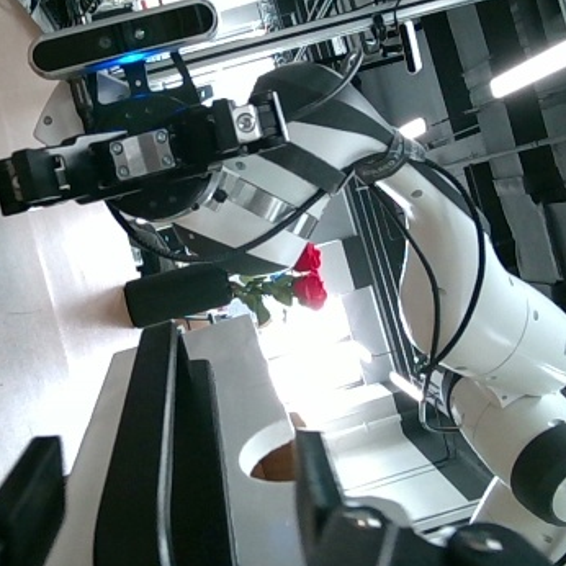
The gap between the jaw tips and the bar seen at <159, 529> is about 20 millimeters.
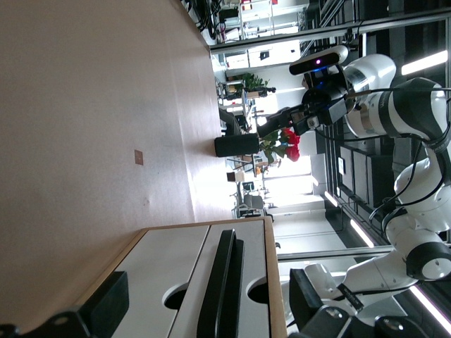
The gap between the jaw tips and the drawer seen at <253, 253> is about 167 millimeters.
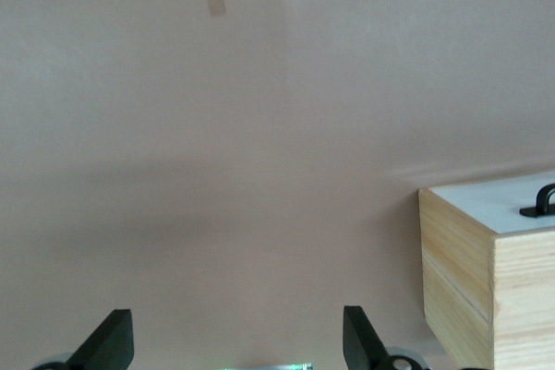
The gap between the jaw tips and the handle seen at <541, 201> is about 431 millimeters.
